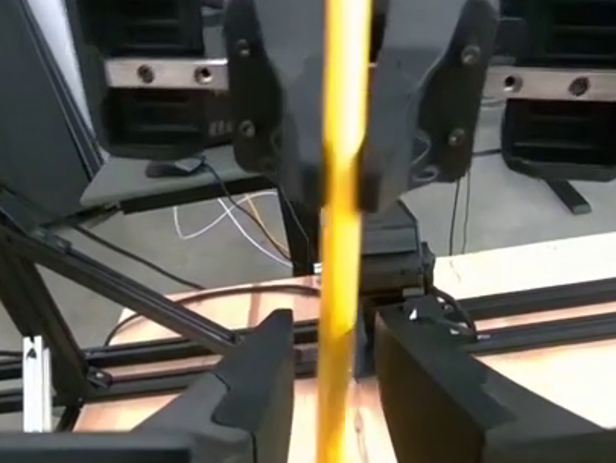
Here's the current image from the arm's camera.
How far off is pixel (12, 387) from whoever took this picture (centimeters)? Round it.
Approximately 59 cm

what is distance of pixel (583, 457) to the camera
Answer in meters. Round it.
Approximately 0.04 m

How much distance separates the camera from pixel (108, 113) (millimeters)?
Approximately 169 mm

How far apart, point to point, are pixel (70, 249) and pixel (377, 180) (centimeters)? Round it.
Approximately 43 cm

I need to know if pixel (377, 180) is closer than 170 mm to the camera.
Yes

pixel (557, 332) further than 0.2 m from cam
Yes

